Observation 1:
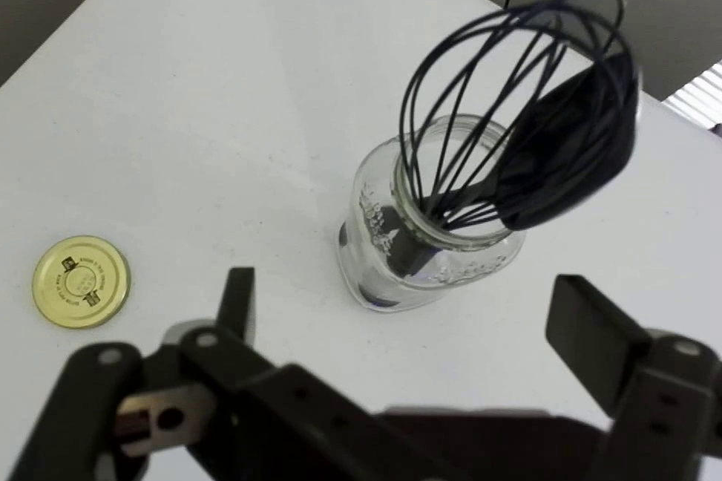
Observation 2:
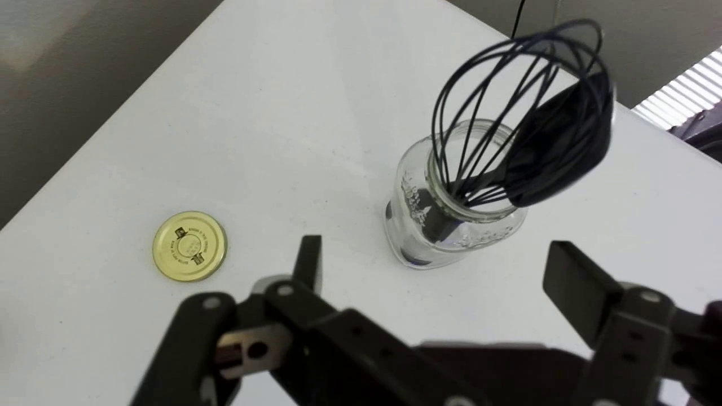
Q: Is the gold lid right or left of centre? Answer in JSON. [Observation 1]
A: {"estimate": "left"}
